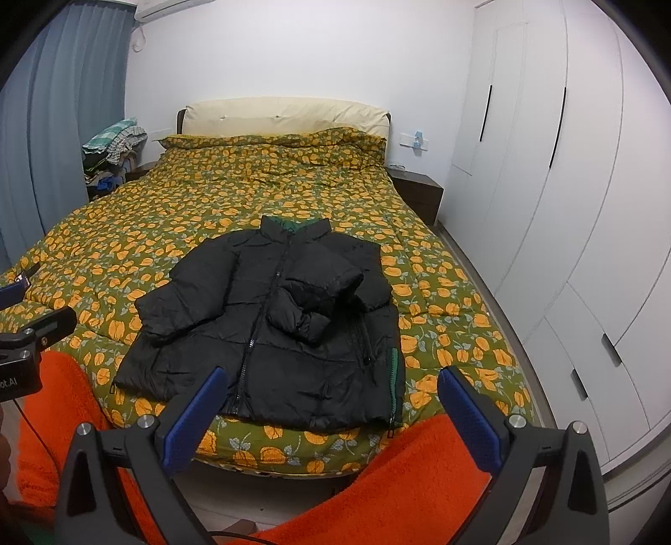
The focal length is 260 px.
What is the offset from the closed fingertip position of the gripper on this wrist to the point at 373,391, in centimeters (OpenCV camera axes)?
(5.7, 9.9, 19.7)

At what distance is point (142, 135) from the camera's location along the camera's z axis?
1566 millimetres

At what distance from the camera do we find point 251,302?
0.497 meters

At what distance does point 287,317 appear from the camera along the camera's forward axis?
1.435ft

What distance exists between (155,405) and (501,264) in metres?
1.617

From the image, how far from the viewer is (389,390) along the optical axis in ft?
1.069

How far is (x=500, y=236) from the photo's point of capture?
1257 mm

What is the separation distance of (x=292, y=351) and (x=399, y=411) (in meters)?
0.193

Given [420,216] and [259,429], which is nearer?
[259,429]

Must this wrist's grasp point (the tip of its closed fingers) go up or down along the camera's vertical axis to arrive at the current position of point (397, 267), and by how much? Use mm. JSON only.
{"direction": "up", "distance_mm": 99}

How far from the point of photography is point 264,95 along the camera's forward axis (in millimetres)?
1512

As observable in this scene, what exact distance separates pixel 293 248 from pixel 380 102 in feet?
5.477

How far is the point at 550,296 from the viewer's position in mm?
856

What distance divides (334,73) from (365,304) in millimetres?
1902

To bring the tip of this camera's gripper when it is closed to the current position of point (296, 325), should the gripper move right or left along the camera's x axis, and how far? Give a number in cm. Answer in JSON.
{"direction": "left", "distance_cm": 5.8}

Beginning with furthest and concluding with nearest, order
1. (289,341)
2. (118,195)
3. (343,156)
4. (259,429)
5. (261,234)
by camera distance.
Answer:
1. (343,156)
2. (118,195)
3. (261,234)
4. (289,341)
5. (259,429)

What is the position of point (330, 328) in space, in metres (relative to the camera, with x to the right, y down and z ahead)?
(0.000, 0.068, 0.464)

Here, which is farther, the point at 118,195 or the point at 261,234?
the point at 118,195

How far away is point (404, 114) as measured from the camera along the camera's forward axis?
1618 mm

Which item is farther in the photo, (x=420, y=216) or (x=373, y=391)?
(x=420, y=216)

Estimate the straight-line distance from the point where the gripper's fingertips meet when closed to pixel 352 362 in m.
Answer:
0.296

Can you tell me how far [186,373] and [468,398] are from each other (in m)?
0.382

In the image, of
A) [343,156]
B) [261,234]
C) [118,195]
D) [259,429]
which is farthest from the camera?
[343,156]

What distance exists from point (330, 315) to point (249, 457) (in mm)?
257

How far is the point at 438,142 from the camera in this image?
1743mm

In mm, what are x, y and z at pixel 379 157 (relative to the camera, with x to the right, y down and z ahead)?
(340, -924, 1601)

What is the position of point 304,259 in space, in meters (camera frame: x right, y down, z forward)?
(-0.051, -0.059, 0.492)
